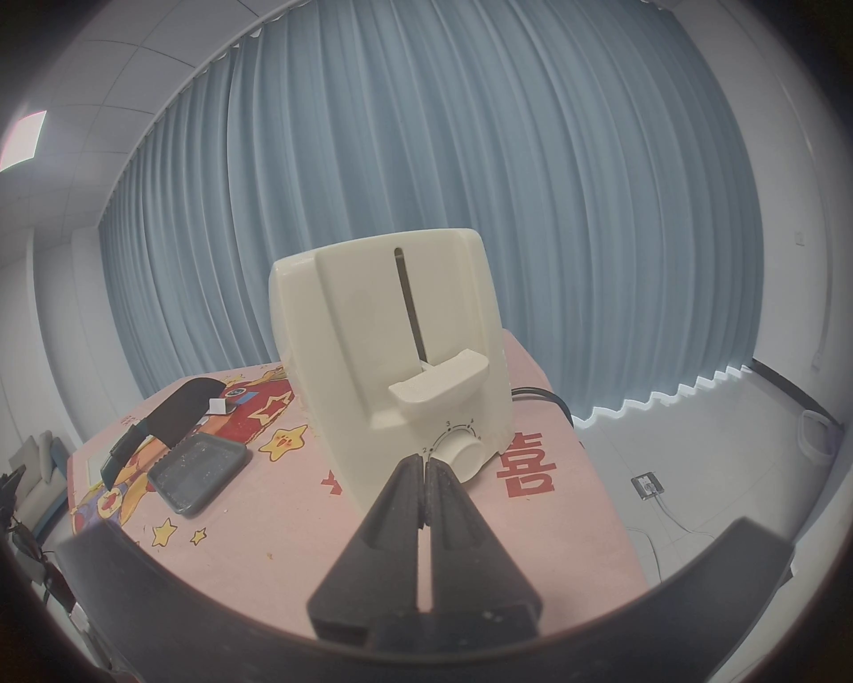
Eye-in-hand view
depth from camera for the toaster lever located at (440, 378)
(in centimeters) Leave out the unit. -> 10.6
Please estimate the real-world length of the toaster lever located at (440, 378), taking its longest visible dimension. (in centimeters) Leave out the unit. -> 4.8
